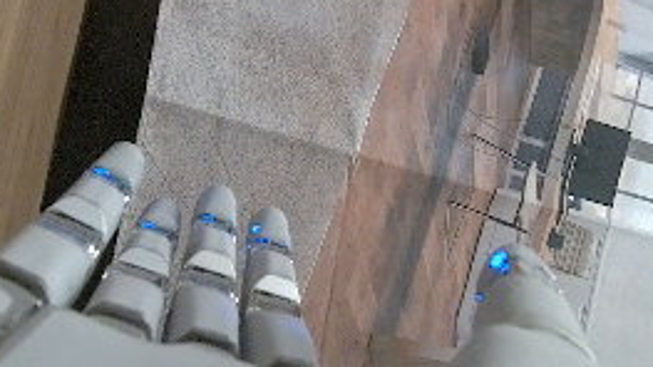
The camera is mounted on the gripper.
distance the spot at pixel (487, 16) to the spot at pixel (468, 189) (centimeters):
15.8
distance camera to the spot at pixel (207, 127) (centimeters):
48.0
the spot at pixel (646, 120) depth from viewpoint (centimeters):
59.5
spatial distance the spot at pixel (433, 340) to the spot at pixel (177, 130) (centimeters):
30.4
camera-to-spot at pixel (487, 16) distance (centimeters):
55.0
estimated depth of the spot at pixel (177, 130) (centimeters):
47.4
